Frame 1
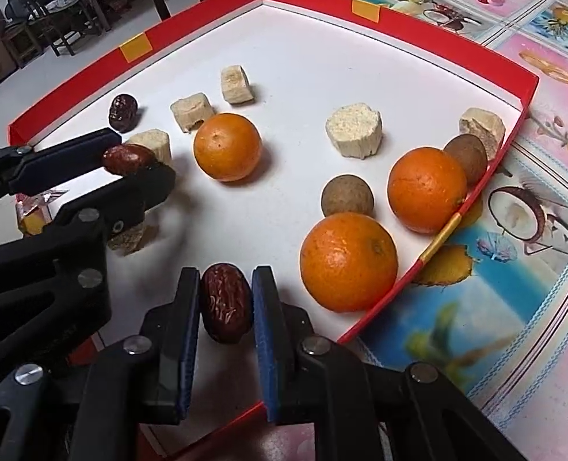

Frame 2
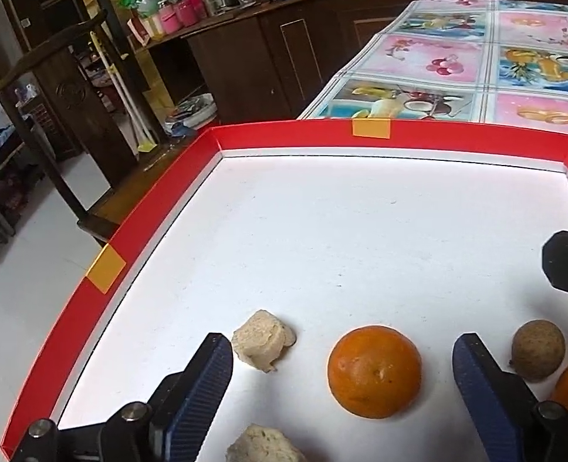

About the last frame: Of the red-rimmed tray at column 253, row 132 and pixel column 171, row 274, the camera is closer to pixel column 171, row 274.
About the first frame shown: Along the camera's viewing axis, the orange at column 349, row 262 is 4 in out.
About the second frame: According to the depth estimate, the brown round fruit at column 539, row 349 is 4 in from the camera.
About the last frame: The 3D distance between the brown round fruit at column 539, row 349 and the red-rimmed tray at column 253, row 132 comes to 9 in.
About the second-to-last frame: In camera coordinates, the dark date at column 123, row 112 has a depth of 8 in.
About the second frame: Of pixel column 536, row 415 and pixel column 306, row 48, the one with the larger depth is pixel column 306, row 48.
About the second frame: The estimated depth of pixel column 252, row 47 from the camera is 52 in.
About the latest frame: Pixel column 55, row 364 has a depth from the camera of 6 in.
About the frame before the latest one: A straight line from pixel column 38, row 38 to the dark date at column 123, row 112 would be 156 in long.
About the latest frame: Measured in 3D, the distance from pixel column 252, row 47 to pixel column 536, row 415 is 59 in.
